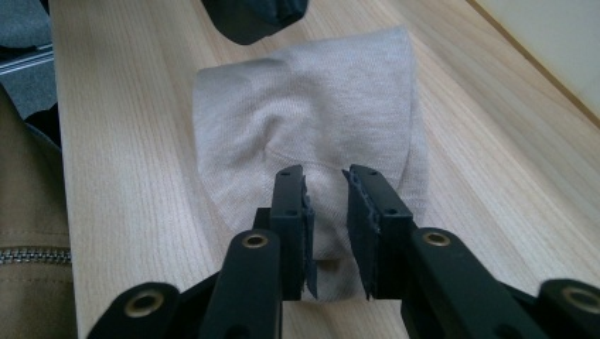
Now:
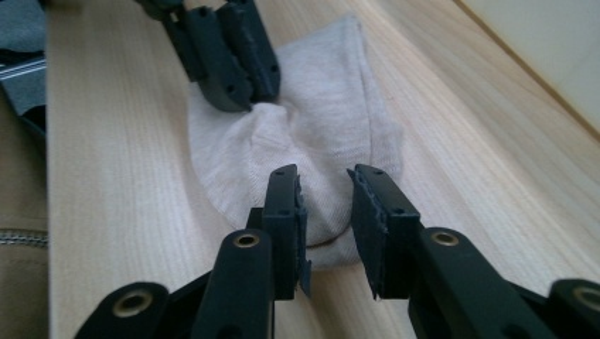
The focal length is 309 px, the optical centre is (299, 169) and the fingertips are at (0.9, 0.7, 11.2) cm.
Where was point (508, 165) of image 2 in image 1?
[532, 175]
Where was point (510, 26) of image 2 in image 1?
[530, 31]
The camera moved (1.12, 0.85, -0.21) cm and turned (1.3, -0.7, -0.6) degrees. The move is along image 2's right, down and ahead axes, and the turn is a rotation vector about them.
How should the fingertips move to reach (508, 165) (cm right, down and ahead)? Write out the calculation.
Match in image 1: (532, 175)
Lens distortion: small
Without the rotation = (532, 175) rotated by (-1.3, 0.7, 0.6) degrees = (538, 185)
Shift in x = 538 - 508 = 30 px
Pixels from centre = 538 - 299 = 239 px
Depth = (focal length * move right - pixels from centre * move ahead) / shift = (309 * 1.12 - 239 * (-0.21)) / 30 = (346.08 - (-50.19)) / 30 = 396.27 / 30 = 13.2 cm
Right of the camera = (x - centre x) * depth / focal length = (508 - 299) * 13.2 / 309 = 8.9 cm
Down from the camera = (y - centre y) * depth / focal length = (165 - 169) * 13.2 / 309 = -0.2 cm
From the fingertips = (right, down, depth) - fingertips = (8.9, -0.2, 13.2) - (0.9, 0.7, 11.2) = (8.0, -0.9, 2.0) cm
Between the fingers? no
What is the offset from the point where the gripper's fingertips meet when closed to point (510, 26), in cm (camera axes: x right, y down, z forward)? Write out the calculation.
Match in image 1: (530, 31)
Lens distortion: small
Without the rotation = (530, 31) rotated by (-1.3, 0.7, 0.6) degrees = (535, 41)
Shift in x = 535 - 510 = 25 px
Pixels from centre = 535 - 299 = 236 px
Depth = (focal length * move right - pixels from centre * move ahead) / shift = (309 * 1.12 - 236 * (-0.21)) / 25 = (346.08 - (-49.56)) / 25 = 395.64 / 25 = 15.8 cm
Right of the camera = (x - centre x) * depth / focal length = (510 - 299) * 15.8 / 309 = 10.8 cm
Down from the camera = (y - centre y) * depth / focal length = (26 - 169) * 15.8 / 309 = -7.3 cm
From the fingertips = (right, down, depth) - fingertips = (10.8, -7.3, 15.8) - (0.9, 0.7, 11.2) = (9.9, -8.0, 4.6) cm
Between the fingers? no
